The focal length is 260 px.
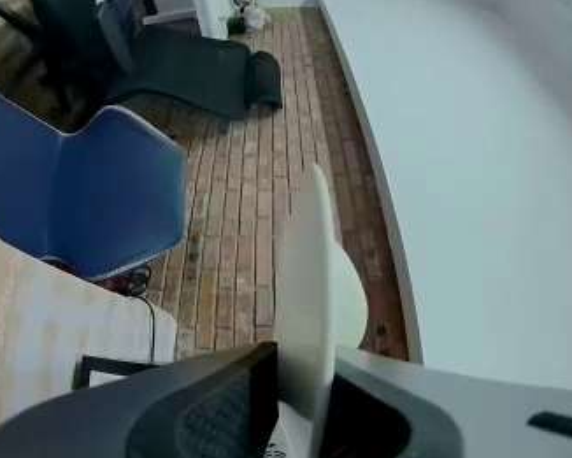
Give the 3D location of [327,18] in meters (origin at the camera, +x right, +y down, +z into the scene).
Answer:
(0.276, -1.389, 1.447)

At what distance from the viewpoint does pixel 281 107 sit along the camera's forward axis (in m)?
1.163

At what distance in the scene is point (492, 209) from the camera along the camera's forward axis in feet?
2.506

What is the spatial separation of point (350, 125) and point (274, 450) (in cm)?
116.6

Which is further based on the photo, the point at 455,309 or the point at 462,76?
the point at 462,76

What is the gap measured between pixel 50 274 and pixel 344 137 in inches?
42.50

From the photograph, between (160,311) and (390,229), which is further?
(390,229)

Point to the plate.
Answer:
(306, 283)

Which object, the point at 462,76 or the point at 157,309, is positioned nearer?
the point at 157,309

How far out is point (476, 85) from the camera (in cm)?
107.6

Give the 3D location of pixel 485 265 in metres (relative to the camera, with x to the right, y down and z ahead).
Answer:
(0.594, 0.115, 0.683)

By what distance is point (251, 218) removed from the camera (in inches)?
35.90

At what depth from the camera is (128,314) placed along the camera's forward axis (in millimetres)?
521

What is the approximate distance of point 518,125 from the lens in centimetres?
95.2

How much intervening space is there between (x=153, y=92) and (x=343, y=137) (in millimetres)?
789

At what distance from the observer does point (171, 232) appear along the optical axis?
674 mm

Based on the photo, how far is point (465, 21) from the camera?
147.5 centimetres

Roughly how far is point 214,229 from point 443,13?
2317mm
